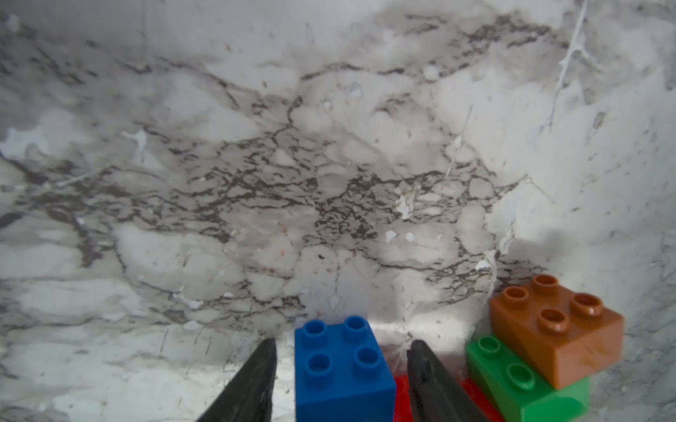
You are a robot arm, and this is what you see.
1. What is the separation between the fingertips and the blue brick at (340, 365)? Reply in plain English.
About 1.6 cm from the blue brick at (340, 365).
